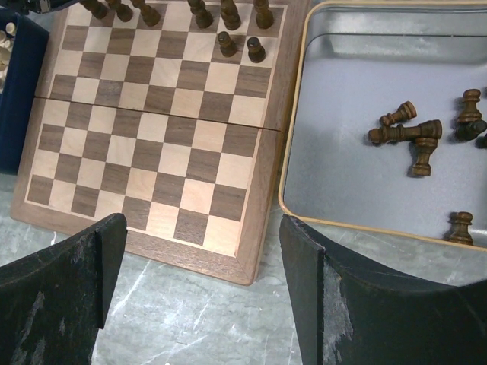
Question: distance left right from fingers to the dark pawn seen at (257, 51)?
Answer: Right by 4.3 cm

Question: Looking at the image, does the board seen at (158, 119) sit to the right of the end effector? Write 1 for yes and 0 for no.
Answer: 0

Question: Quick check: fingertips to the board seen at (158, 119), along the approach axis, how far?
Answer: Approx. 18.2 cm

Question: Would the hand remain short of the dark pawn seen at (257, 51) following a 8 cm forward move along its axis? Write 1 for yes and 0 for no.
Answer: 1

